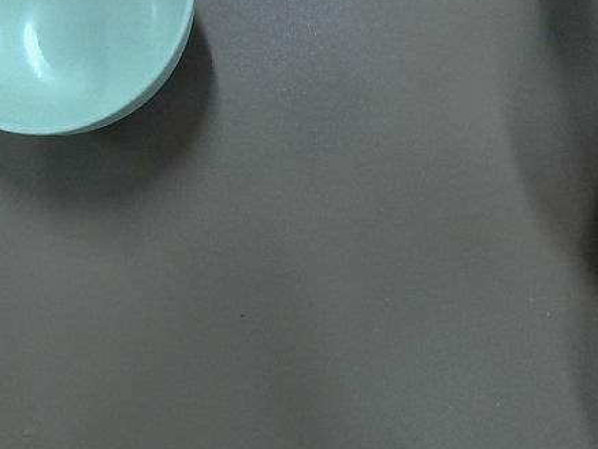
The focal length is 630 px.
Tell me how far it is between the spot at pixel (44, 17) and the spot at pixel (537, 19). Answer in centimeters.
around 25.1 cm
If you measured straight from the spot at pixel (504, 256) to the spot at pixel (211, 412) with a ruler, what would you get? Answer in centimeters.
around 16.2 cm
Tell me how far into the scene the spot at pixel (211, 412) sits, measured from the camera. Answer in centimeters.
around 31.3 cm
